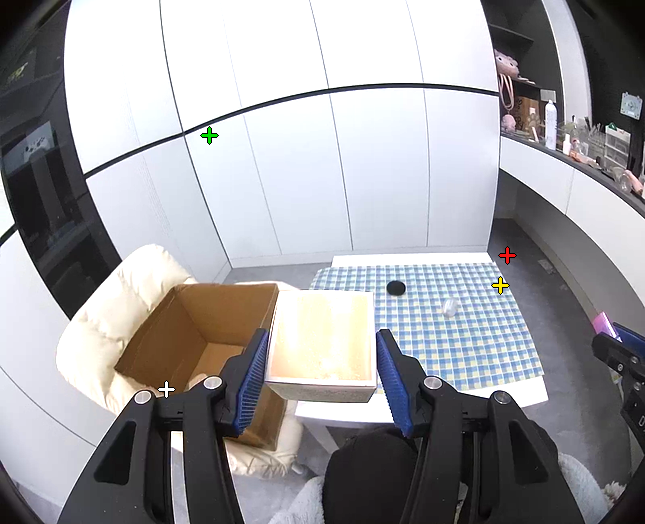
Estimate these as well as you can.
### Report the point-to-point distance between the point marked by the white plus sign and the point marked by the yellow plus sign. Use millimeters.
981

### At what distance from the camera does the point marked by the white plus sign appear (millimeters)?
492

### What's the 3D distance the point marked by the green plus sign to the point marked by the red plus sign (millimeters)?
2129

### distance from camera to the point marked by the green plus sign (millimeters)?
1231

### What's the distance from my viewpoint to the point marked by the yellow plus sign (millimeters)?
613

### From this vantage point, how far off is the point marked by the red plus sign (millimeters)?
1415

